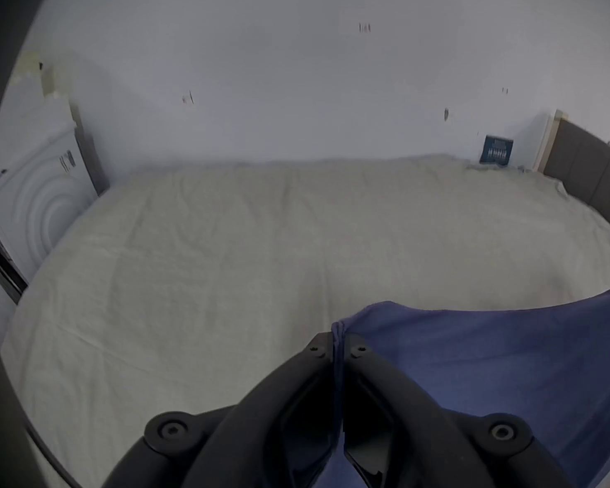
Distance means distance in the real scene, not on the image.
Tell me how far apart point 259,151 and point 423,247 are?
0.696 m

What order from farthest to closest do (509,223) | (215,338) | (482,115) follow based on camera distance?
(482,115)
(509,223)
(215,338)

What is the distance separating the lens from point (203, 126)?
0.792 metres

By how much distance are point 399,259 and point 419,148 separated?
2.037 ft

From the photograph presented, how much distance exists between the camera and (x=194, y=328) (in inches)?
13.40

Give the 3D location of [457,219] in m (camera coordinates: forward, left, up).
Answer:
(0.484, -0.366, 0.056)

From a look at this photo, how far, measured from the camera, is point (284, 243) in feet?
1.554

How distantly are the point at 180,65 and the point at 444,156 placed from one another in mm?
1094

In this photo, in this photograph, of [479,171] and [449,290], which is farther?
[479,171]

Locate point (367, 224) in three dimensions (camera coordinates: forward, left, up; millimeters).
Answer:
(500, -137, 42)

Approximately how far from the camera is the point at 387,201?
0.561 metres

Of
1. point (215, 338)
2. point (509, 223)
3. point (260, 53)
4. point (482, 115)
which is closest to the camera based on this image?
point (215, 338)

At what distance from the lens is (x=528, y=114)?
1.959 feet

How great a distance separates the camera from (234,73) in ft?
2.160

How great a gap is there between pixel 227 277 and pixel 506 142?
1185 millimetres

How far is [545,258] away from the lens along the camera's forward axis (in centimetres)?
34.9

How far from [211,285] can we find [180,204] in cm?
34.5

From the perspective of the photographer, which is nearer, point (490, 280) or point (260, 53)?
point (490, 280)

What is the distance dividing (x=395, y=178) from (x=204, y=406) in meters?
0.706

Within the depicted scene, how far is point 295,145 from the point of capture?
82.8 cm

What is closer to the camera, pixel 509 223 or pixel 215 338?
pixel 215 338

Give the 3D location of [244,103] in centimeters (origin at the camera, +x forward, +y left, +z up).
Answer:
(73.3, 23.2, 49.8)

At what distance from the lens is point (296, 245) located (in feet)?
1.532
